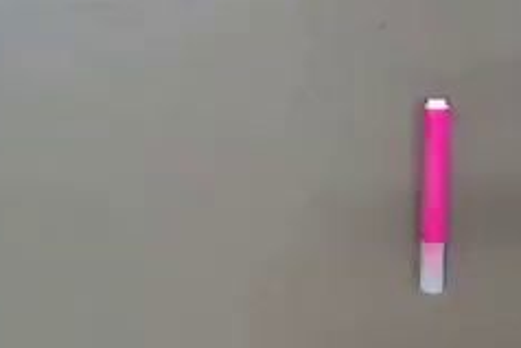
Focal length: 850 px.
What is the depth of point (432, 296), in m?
0.59
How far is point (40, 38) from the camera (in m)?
0.57
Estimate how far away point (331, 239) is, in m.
0.59
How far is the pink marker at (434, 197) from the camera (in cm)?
58.4
